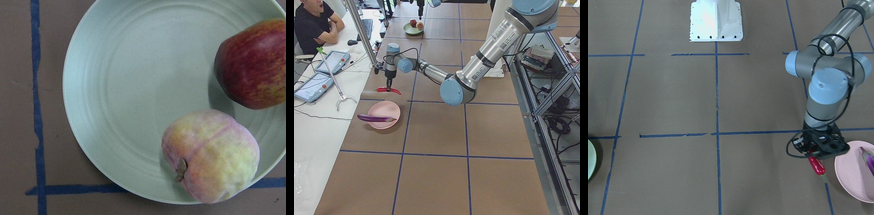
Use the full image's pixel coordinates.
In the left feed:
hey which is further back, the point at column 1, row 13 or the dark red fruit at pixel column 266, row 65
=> the point at column 1, row 13
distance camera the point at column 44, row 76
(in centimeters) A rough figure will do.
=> 30 centimeters
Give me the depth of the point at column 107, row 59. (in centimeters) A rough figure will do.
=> 29 centimeters
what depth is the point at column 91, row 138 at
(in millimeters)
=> 278 millimeters
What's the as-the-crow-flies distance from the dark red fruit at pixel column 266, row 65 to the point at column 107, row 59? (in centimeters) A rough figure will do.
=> 15 centimeters
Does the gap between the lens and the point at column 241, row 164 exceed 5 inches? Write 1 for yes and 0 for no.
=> 1
